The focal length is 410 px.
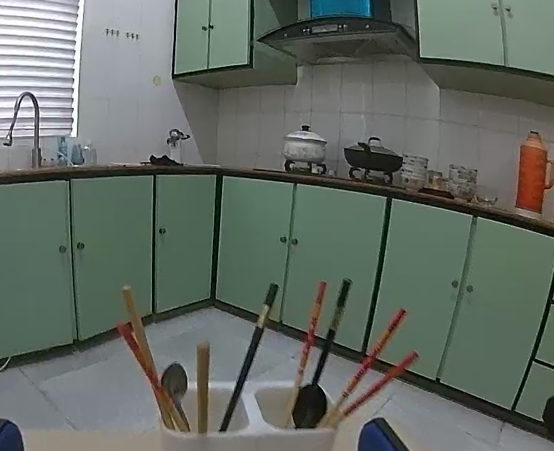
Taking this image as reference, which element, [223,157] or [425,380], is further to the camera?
[223,157]

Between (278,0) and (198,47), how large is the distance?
0.582m

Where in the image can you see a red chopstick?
(139, 356)

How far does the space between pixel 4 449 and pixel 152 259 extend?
1895 mm

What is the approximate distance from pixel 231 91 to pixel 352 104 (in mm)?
945

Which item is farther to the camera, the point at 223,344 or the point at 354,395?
the point at 223,344

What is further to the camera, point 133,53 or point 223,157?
point 223,157

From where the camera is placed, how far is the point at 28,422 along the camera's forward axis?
1028 millimetres

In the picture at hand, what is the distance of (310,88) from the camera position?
8.163ft

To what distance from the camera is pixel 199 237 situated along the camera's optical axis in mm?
2162

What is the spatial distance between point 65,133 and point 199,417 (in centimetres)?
214.0

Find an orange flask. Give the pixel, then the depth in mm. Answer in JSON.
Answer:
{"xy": [532, 173], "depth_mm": 1431}

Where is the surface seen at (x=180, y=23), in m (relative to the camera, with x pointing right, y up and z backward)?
(-0.548, 1.359, -2.440)

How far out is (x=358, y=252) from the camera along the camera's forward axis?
1.773 meters

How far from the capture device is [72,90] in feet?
6.520

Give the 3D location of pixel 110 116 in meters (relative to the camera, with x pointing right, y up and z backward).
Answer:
(-0.927, 0.670, -2.205)

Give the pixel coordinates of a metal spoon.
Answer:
(174, 380)

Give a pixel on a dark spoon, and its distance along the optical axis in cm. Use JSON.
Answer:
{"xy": [310, 404], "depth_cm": 34.8}

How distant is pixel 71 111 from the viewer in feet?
6.588

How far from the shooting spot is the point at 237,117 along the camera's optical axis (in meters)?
2.841

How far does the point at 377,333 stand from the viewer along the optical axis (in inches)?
68.49
